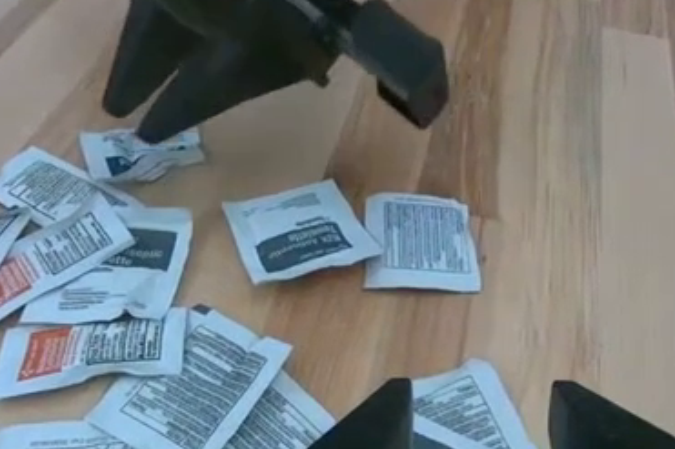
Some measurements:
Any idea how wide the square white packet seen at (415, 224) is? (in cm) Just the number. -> 4.3
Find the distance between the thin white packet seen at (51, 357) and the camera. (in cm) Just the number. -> 20.2
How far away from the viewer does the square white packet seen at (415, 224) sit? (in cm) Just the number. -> 26.1
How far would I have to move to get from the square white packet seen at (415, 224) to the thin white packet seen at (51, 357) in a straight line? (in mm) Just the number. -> 148
